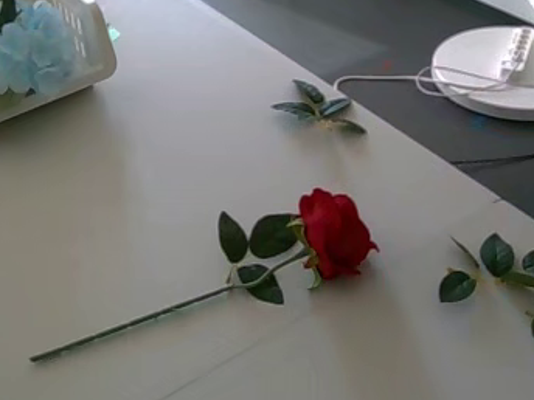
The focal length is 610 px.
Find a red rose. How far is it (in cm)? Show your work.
Position in the image: (337, 231)
Edges: (313, 191), (355, 274)
Span in the image = sqrt((355 - 313)^2 + (274 - 191)^2) = 93 px
Real span: about 9.0 cm
Depth = focal length * real span / span in the image = 610 * 9.0 / 93 = 59.0 cm
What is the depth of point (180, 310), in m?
0.589
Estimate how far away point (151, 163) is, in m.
0.764
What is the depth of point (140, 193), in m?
0.725
